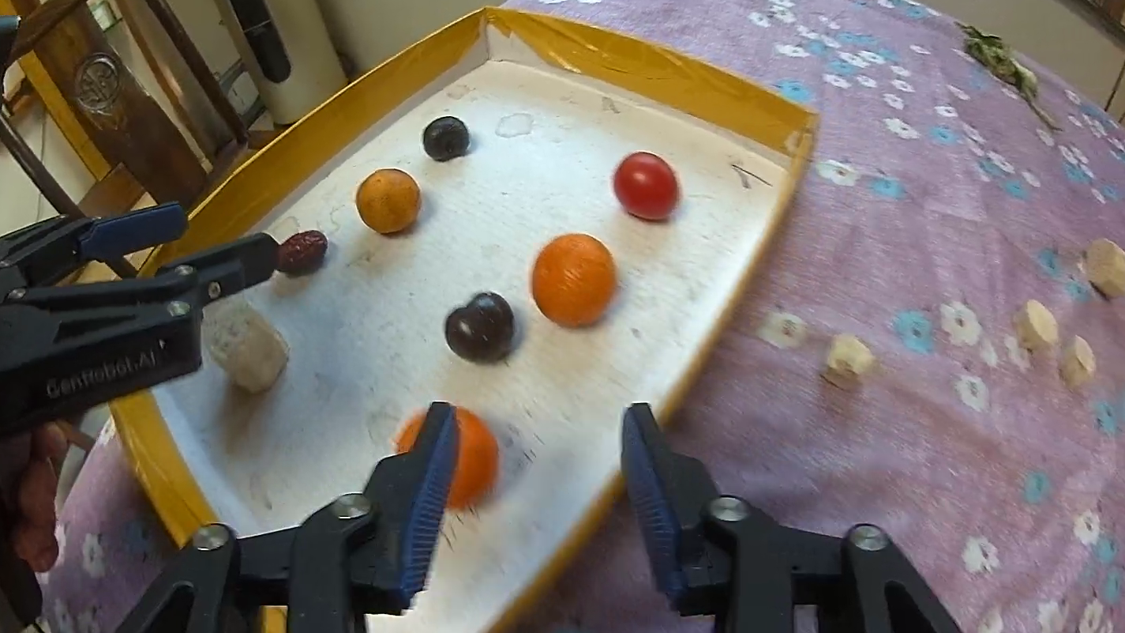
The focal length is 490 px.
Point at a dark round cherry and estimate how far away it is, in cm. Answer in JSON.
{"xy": [480, 330], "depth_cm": 17.8}
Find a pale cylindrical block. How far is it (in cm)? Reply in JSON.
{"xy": [238, 337], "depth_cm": 16.7}
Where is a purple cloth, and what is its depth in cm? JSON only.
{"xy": [940, 209], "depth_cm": 20.6}
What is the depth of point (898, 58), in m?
0.305
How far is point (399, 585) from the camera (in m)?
0.065
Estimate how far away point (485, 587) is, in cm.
14.2
